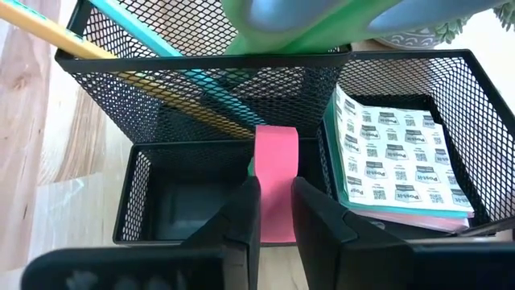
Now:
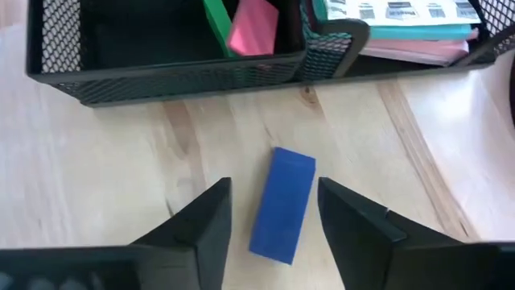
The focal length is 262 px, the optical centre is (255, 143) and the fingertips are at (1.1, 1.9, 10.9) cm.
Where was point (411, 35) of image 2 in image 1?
[417, 214]
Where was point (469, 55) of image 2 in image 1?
[472, 231]
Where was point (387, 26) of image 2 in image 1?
[397, 207]
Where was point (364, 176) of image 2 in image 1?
out of view
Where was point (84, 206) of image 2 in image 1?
out of view
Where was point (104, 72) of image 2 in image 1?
[159, 242]
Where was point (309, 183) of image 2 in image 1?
out of view
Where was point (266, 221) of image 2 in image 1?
out of view
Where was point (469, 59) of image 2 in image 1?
[473, 233]
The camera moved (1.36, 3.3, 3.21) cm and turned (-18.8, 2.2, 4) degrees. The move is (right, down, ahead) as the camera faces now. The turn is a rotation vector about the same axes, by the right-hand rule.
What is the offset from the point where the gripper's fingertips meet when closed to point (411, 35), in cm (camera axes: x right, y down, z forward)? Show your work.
In image 1: (417, 214)
Lens distortion: small
With the camera's turn undone = (417, 214) rotated by (18.8, -2.2, -4) degrees = (401, 115)
Parallax in y = 115 − 35 = 80 px
Pixels from centre = 115 − 143 = -28 px
Depth = (focal length × move down − pixels from centre × move ahead) ÷ parallax = (262 × 3.3 − (-28) × 3.21) ÷ 80 = (864.6 − (-89.88)) ÷ 80 = 954.48 ÷ 80 = 11.9 cm
Right of the camera = (x − centre x) × depth ÷ focal length = (411 − 255) × 11.9 ÷ 262 = 7.1 cm
Down from the camera = (y − centre y) × depth ÷ focal length = (35 − 143) × 11.9 ÷ 262 = -4.9 cm
Offset = (right, down, depth) − fingertips = (7.1, -4.9, 11.9) − (1.1, 1.9, 10.9) = (6.0, -6.8, 1.0) cm
Between the fingers? no
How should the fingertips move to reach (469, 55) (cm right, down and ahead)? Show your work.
In image 1: (472, 231)
Lens distortion: small
With the camera's turn undone = (472, 231) rotated by (18.8, -2.2, -4) degrees = (449, 127)
Parallax in y = 127 − 55 = 72 px
Pixels from centre = 127 − 143 = -16 px
Depth = (focal length × move down − pixels from centre × move ahead) ÷ parallax = (262 × 3.3 − (-16) × 3.21) ÷ 72 = (864.6 − (-51.36)) ÷ 72 = 915.96 ÷ 72 = 12.7 cm
Right of the camera = (x − centre x) × depth ÷ focal length = (469 − 255) × 12.7 ÷ 262 = 10.4 cm
Down from the camera = (y − centre y) × depth ÷ focal length = (55 − 143) × 12.7 ÷ 262 = -4.3 cm
Offset = (right, down, depth) − fingertips = (10.4, -4.3, 12.7) − (1.1, 1.9, 10.9) = (9.3, -6.2, 1.8) cm
Between the fingers? no
